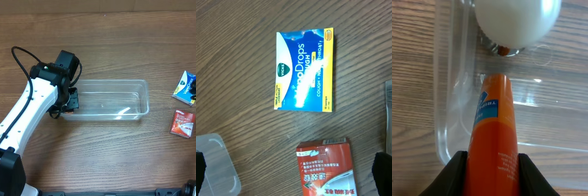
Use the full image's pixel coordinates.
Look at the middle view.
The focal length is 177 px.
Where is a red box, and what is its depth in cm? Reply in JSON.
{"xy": [326, 168], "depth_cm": 22.6}
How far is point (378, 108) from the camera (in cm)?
23.7
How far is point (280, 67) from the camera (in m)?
0.250
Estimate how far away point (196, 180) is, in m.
0.088
